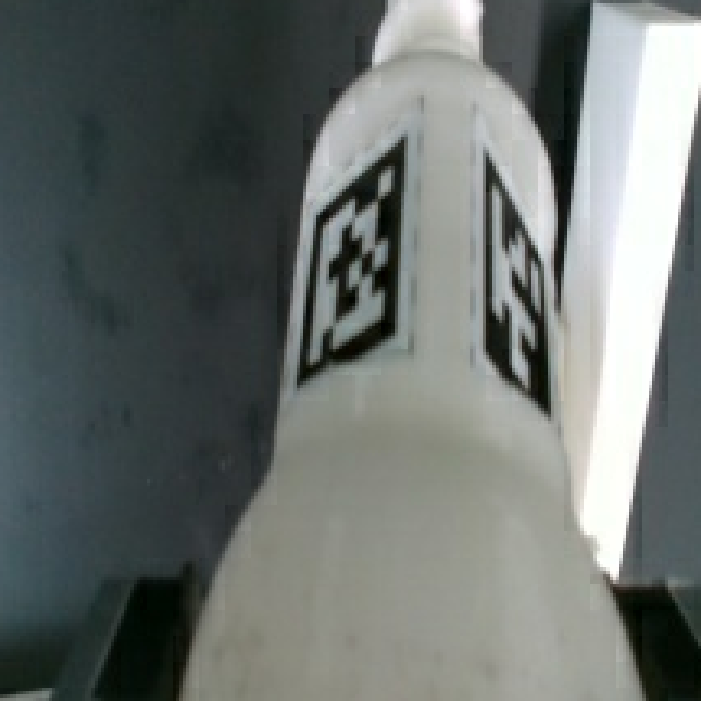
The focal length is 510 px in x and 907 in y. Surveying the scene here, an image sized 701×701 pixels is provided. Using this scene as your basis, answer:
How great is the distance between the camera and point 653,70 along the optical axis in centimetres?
15.2

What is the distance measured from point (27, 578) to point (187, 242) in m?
0.102

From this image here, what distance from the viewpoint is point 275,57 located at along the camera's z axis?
0.165 m

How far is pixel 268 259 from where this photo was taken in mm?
182

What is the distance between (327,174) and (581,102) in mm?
125

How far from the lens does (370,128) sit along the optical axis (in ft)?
0.307

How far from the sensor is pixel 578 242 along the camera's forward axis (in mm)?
187

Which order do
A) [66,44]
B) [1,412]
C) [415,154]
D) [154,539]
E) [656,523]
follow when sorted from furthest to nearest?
1. [656,523]
2. [154,539]
3. [1,412]
4. [66,44]
5. [415,154]

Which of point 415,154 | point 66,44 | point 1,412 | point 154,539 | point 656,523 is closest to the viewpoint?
point 415,154

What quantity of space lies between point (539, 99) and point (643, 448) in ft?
0.354

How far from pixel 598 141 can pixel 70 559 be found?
21.3 centimetres

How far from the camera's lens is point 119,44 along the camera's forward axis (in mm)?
158

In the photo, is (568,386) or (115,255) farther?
(568,386)

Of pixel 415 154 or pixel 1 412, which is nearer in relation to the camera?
pixel 415 154

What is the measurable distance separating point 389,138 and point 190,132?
99mm

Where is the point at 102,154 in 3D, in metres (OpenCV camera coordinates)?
(-0.079, -0.035, 0.166)

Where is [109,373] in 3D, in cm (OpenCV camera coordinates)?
(-8.5, 0.5, 18.5)

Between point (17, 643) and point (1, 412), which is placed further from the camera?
point (17, 643)

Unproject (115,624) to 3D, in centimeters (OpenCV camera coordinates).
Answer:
(-3.6, 2.4, 8.0)

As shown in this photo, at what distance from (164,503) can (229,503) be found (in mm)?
24

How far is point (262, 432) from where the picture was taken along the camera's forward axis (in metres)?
0.199

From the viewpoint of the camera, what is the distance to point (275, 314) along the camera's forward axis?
0.615ft

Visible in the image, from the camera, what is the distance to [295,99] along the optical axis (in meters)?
0.169
